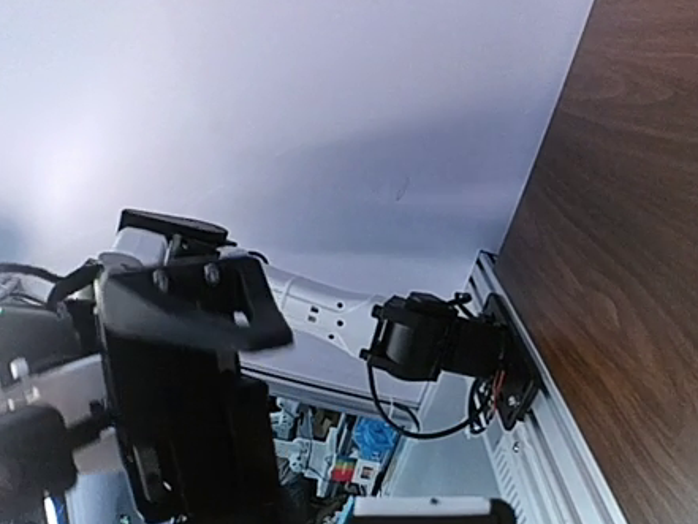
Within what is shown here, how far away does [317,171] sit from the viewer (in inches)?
28.28

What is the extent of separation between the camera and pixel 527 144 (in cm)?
68.2

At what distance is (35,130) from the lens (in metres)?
0.717

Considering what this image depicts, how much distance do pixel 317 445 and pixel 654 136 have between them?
49.18 inches

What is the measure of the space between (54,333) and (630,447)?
1.192ft

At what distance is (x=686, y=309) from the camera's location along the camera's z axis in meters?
0.299

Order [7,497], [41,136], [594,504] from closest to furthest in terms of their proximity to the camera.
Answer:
1. [7,497]
2. [594,504]
3. [41,136]

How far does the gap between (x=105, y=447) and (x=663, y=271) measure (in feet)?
1.181

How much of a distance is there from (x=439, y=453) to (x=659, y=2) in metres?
0.613

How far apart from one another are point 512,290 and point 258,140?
0.382 meters

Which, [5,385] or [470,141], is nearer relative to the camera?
[5,385]

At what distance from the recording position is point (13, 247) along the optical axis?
79.4 cm

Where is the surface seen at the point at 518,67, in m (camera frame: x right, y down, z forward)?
(0.214, -0.255, 0.642)

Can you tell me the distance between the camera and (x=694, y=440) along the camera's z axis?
25.7 cm

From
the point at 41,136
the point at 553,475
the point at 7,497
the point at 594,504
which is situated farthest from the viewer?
the point at 41,136

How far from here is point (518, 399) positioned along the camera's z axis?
0.489 metres

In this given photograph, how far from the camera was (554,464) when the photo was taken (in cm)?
41.0

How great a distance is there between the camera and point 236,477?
22.0 centimetres

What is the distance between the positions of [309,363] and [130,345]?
654mm

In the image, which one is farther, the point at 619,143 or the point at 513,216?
the point at 513,216

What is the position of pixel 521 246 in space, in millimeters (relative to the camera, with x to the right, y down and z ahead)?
(204, -20, 614)

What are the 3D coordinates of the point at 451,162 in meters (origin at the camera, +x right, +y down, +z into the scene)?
(0.136, -0.134, 0.700)
